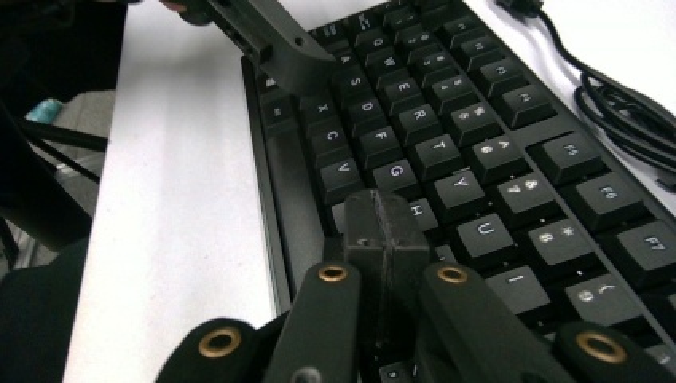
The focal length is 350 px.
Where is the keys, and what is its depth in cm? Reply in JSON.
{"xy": [445, 150], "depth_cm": 13.3}
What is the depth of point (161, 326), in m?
0.14
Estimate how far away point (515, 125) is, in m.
0.14
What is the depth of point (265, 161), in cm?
15.7
